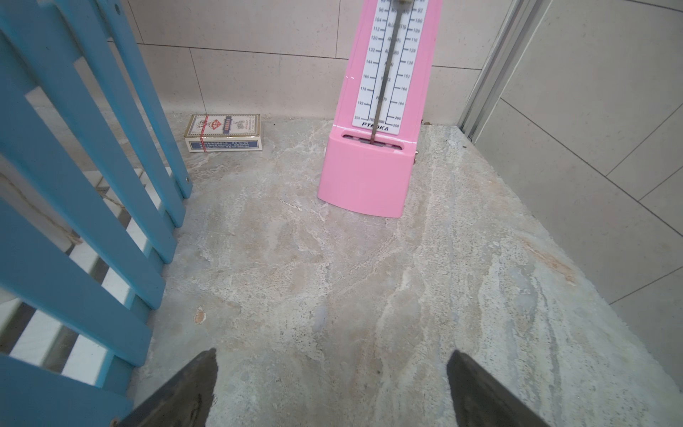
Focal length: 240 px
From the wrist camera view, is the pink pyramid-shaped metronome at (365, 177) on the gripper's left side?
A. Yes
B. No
B. No
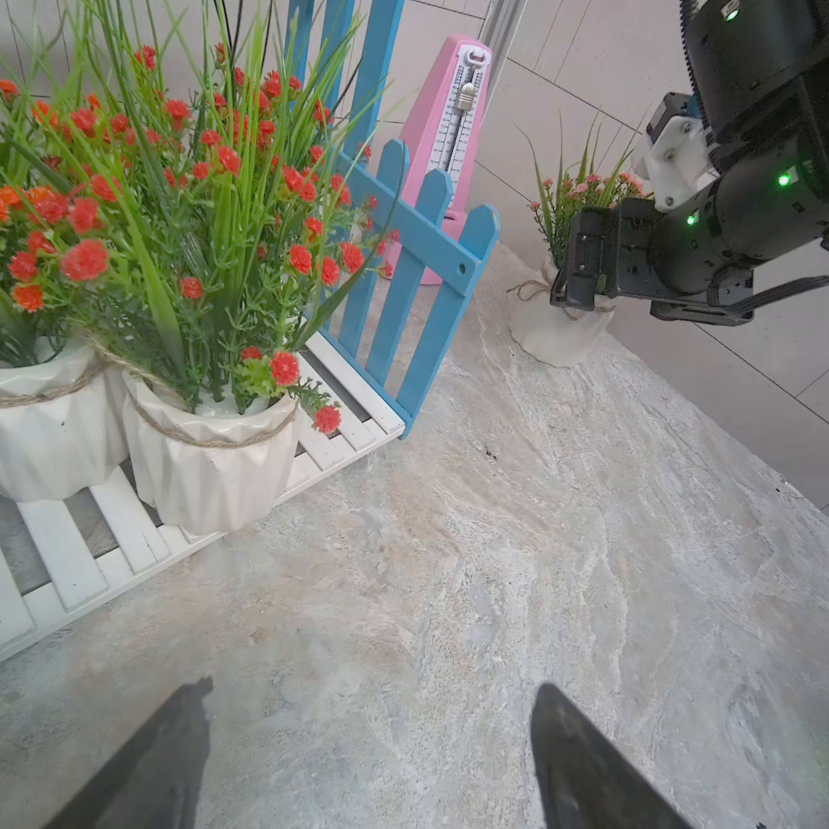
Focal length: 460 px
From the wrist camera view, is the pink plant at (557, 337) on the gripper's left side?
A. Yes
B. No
B. No
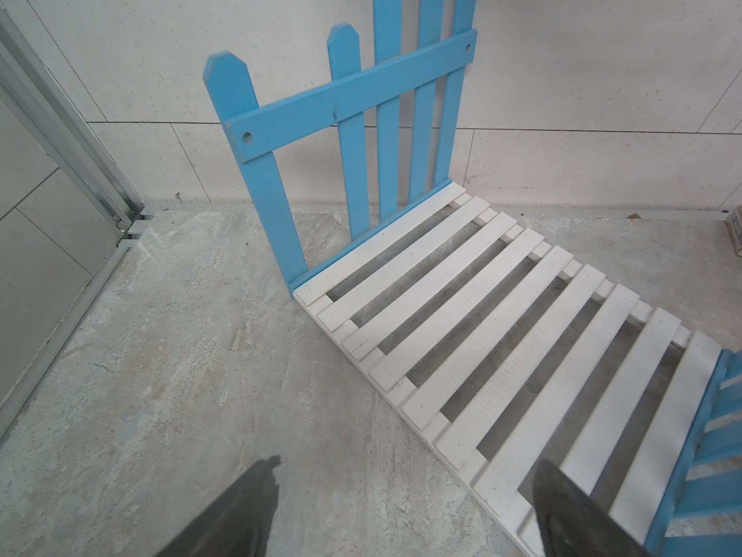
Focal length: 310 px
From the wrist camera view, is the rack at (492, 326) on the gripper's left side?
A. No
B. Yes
A. No
